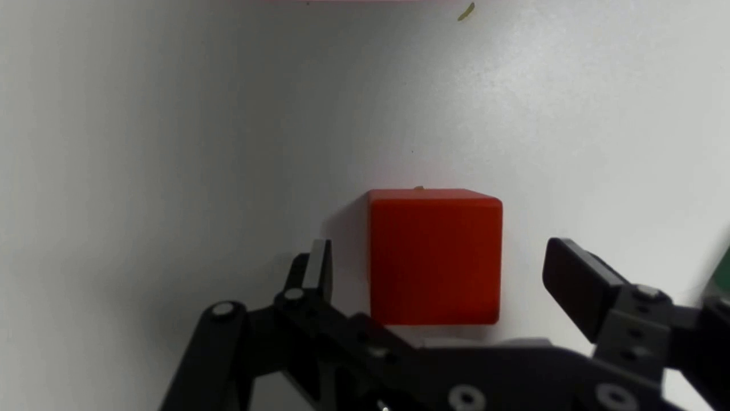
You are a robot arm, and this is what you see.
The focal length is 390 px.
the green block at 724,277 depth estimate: 198 mm.
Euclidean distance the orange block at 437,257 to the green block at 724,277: 164 mm.
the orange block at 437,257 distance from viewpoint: 147 mm.
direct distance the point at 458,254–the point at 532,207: 74 mm.
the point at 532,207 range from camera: 198 mm.
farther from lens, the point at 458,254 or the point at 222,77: The point at 222,77.
